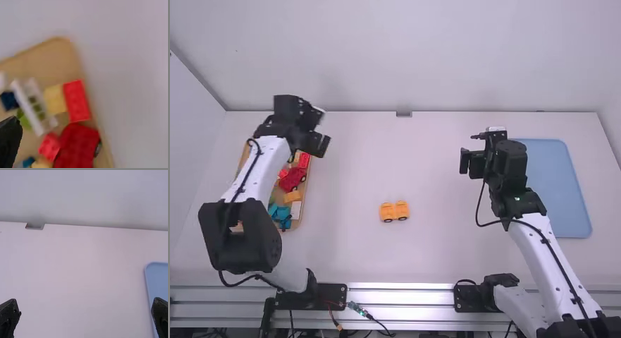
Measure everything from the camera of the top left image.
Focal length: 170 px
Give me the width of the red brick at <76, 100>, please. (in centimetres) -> About 3.5 cm
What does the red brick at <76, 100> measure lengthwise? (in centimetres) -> About 6.4 cm
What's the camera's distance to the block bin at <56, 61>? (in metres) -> About 0.301 m
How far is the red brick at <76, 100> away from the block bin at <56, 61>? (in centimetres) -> About 7.9 cm
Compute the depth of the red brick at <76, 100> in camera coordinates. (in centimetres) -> About 27.2 cm
